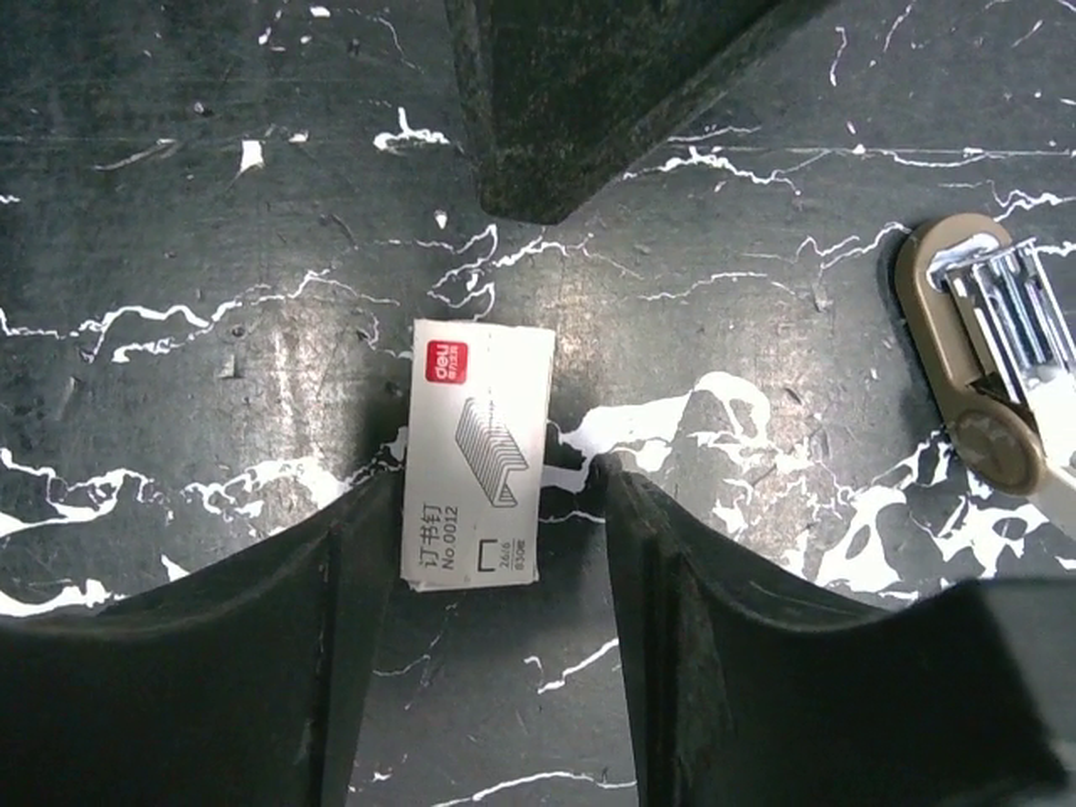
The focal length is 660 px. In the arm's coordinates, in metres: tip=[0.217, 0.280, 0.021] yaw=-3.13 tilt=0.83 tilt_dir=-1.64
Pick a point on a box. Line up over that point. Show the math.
Box: at (479, 377)
Going straight down, the gripper lands at: (503, 484)
Offset right in the image ≈ -0.006 m
Offset up in the image ≈ 0.024 m
Image right, in the arm's axes = (cos(yaw), sin(yaw)) = (cos(-3.13), sin(-3.13)) = (-1.000, -0.012)
Image up, in the arm's axes = (-sin(yaw), cos(yaw)) = (0.012, -1.000)
Move = offset right × image right + offset up × image up = -0.006 × (-1.000, -0.012) + 0.024 × (0.012, -1.000) = (0.006, -0.024) m
Goal = tip + move = (0.217, 0.280) + (0.006, -0.024) = (0.223, 0.256) m
Length of the move = √(0.006² + (-0.024)²) = 0.025 m
Lined up to begin with (within 0.02 m)? 0.025 ≥ 0.02, so no
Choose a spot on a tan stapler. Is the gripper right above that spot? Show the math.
Tan stapler: at (987, 328)
Going straight down, the gripper lands at: (503, 484)
Offset right in the image ≈ 0.108 m
Offset up in the image ≈ 0.036 m
Image right, in the arm's axes = (cos(yaw), sin(yaw)) = (cos(-3.13), sin(-3.13)) = (-1.000, -0.012)
Image up, in the arm's axes = (-sin(yaw), cos(yaw)) = (0.012, -1.000)
Move = offset right × image right + offset up × image up = 0.108 × (-1.000, -0.012) + 0.036 × (0.012, -1.000) = (-0.108, -0.037) m
Goal = tip + move = (0.217, 0.280) + (-0.108, -0.037) = (0.109, 0.243) m
Length of the move = √((-0.108)² + (-0.037)²) = 0.114 m
Lined up (within 0.02 m)? 0.114 ≥ 0.02, so no
